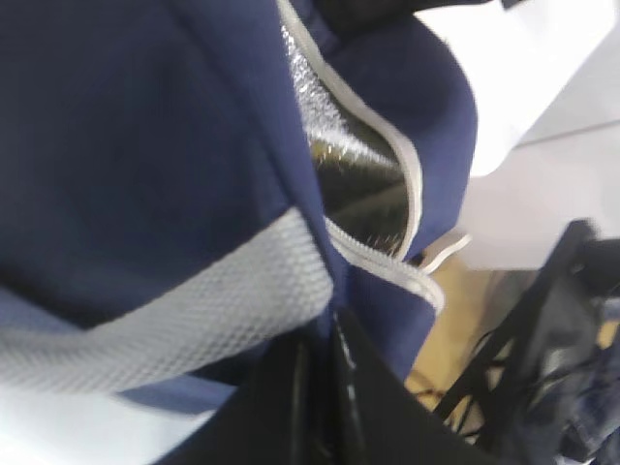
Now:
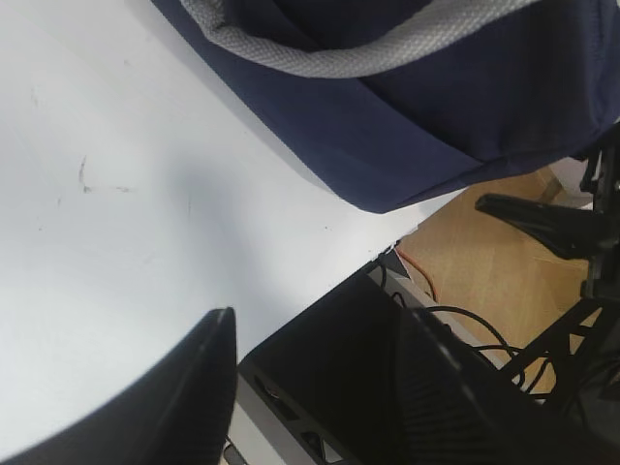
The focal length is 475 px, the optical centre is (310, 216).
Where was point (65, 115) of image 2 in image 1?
out of view
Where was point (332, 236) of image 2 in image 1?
hidden
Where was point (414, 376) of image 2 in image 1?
on the gripper
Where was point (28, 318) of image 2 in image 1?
out of view
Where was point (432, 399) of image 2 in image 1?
on the gripper
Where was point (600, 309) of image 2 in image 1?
[512, 339]
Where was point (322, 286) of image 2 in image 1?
hidden
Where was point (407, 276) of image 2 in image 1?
hidden
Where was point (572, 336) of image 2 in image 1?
[491, 369]
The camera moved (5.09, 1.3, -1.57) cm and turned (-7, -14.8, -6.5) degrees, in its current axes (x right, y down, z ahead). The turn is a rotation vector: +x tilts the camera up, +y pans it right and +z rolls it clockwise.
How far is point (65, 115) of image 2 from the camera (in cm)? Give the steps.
Same point in image 1: out of view, so can't triangulate
Depth by eye ≈ 28.2 cm
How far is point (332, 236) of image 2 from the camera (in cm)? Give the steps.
Same point in image 1: hidden, so can't triangulate
Depth by eye ≈ 35.0 cm
